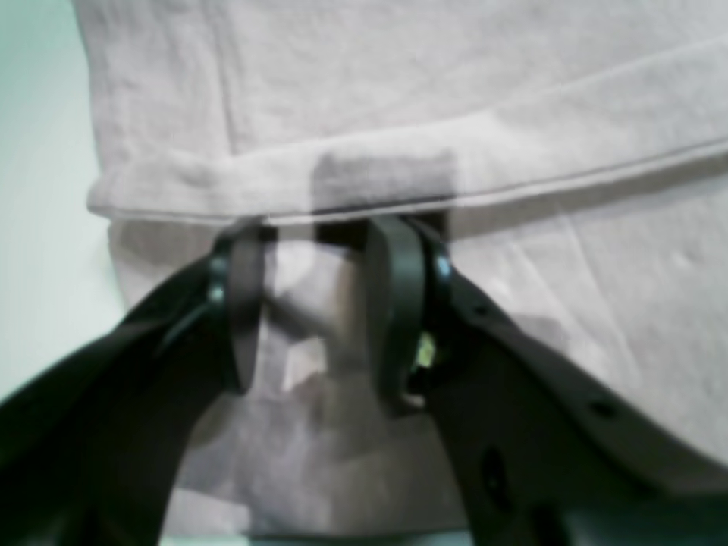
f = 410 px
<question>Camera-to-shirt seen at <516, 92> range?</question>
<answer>4.3 inches</answer>
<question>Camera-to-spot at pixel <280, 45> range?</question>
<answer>4.9 inches</answer>
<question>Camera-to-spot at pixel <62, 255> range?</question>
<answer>5.6 inches</answer>
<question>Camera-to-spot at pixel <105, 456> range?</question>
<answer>2.3 inches</answer>
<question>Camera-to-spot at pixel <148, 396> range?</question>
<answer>2.7 inches</answer>
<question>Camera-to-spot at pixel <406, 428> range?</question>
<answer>4.1 inches</answer>
